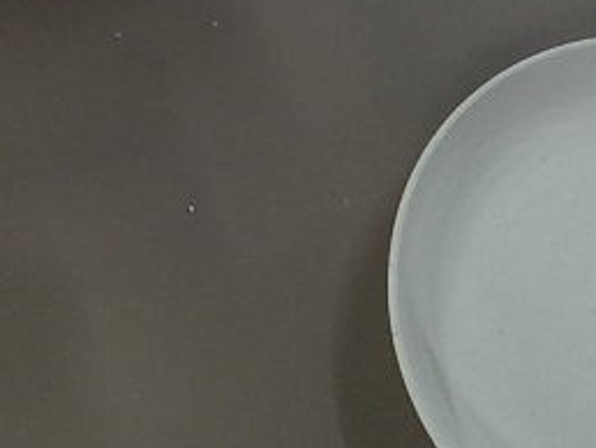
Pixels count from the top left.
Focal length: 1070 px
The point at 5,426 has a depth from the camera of 382 mm.
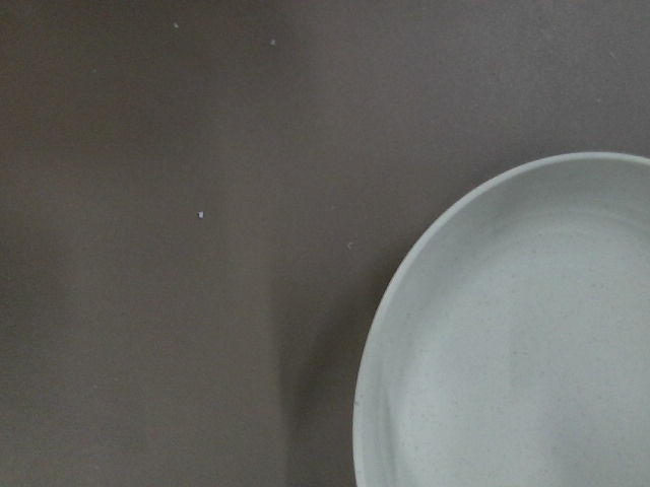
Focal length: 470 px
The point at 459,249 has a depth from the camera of 184 mm.
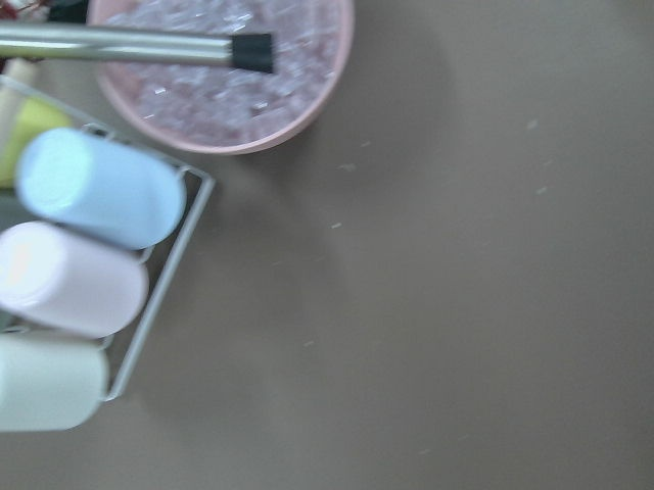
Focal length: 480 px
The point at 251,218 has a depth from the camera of 432 mm.
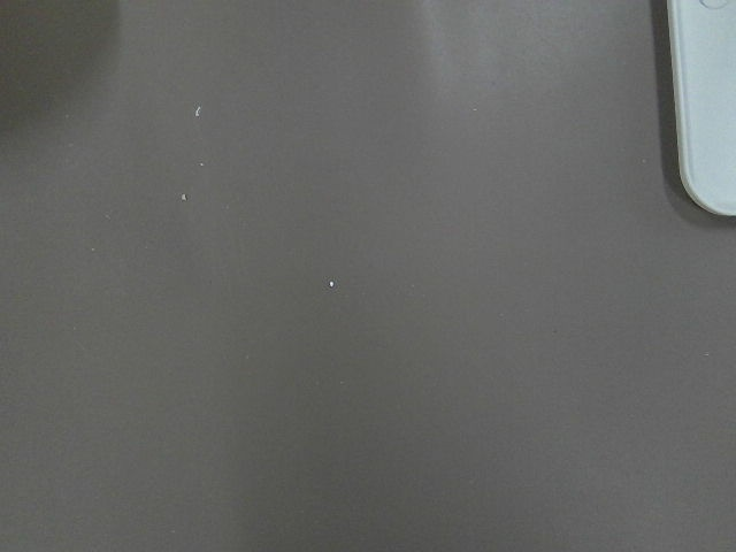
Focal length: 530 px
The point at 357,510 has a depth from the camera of 343 mm.
